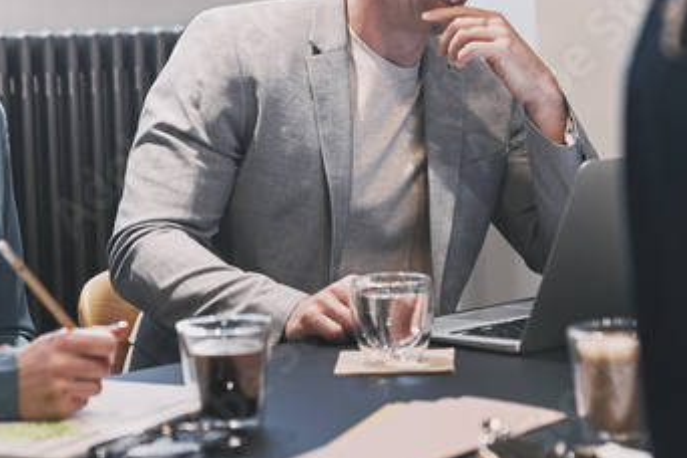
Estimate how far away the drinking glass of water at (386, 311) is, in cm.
172.1
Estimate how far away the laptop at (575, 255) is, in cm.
174.2
